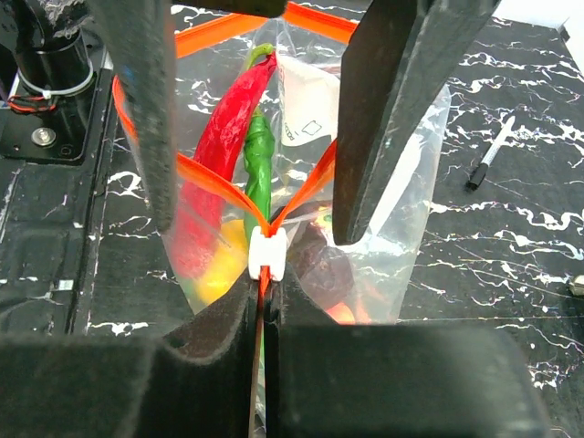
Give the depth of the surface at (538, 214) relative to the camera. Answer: 18.8 inches.
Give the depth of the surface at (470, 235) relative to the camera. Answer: 17.2 inches.
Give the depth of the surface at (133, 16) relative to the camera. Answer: 3.1 inches.
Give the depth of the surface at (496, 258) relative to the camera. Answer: 17.0 inches.
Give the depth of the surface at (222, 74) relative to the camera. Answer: 17.9 inches.
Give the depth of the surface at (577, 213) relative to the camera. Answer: 19.6 inches.
